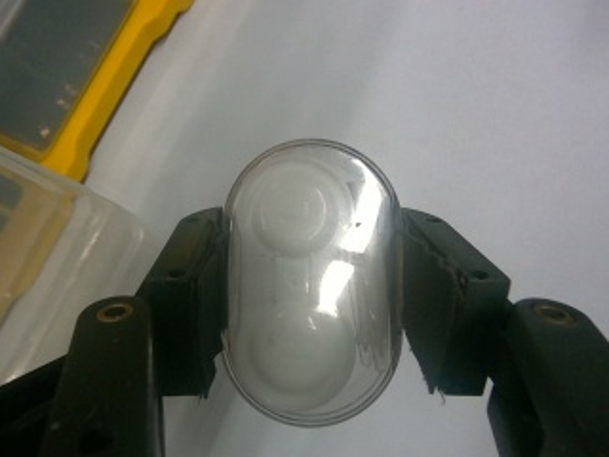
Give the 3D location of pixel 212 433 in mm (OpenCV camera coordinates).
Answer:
(-46, 101, 200)

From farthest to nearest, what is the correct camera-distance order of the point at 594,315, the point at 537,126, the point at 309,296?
the point at 537,126
the point at 594,315
the point at 309,296

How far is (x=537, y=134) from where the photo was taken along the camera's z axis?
0.23 m

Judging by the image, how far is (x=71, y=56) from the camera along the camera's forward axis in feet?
0.65

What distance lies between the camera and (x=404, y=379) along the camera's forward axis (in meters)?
0.20

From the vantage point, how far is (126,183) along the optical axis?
229 mm

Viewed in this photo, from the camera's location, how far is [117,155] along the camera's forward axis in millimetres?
233

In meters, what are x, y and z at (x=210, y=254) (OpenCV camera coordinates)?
(-0.018, 0.005, 0.077)

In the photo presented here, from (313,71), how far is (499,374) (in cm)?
21.1

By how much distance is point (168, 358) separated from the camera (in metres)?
0.07

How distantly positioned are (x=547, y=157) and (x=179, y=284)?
8.81 inches

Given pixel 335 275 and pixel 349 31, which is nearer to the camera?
pixel 335 275

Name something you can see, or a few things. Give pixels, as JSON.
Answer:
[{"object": "clear capsule", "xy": [311, 286]}]

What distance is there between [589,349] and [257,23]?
24.7 cm

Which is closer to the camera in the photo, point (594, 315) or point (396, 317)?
point (396, 317)

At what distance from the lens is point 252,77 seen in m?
0.24

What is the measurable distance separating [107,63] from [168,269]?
197 millimetres

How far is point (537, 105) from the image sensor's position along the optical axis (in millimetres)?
235
